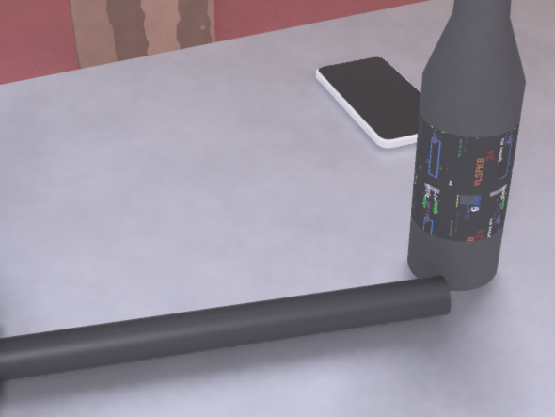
What depth would a depth sensor at the camera report for point [409, 199]?
That's 689 millimetres.

Give me the depth of the phone at [375, 99].
Depth: 799 millimetres.

Which one is less deep in the scene, point [511, 201] or point [420, 121]?
Closer: point [420, 121]

I need to know which of point [483, 101] and point [52, 66] is farther from the camera.
I'd go with point [52, 66].

Tell me the distance from the viewpoint to point [107, 335].
It's roughly 536 millimetres from the lens.

